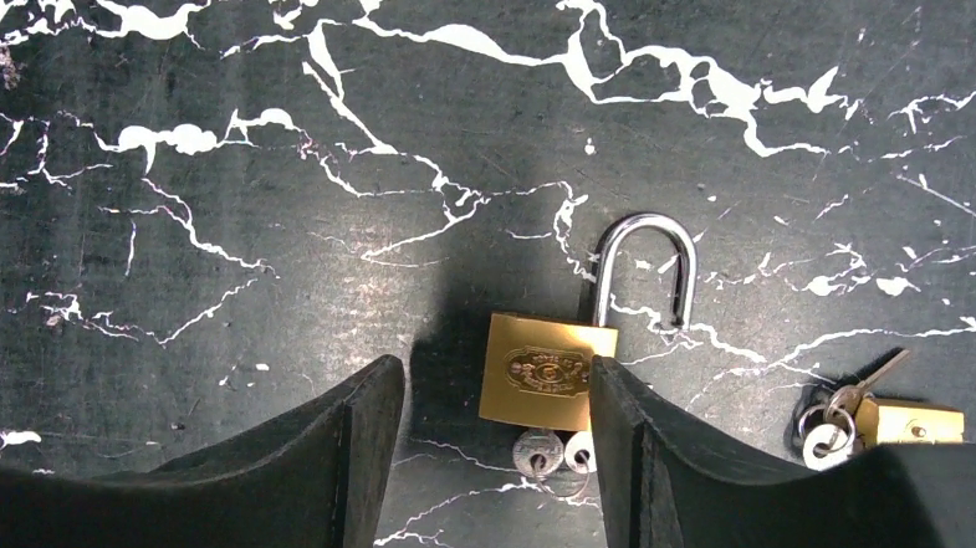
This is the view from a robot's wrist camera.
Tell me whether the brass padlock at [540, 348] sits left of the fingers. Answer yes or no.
no
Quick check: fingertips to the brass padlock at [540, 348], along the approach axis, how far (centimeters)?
0.7cm
